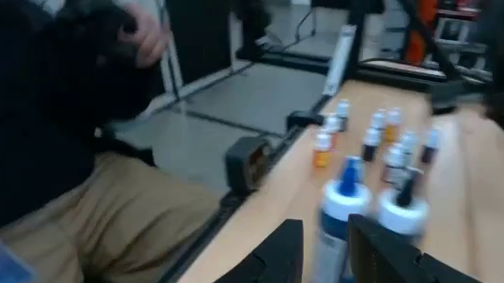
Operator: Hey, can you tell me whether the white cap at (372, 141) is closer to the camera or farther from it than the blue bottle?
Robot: farther
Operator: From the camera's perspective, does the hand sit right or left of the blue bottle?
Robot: left
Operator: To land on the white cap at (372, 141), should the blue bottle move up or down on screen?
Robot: up
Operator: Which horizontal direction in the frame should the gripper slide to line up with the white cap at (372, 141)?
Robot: right
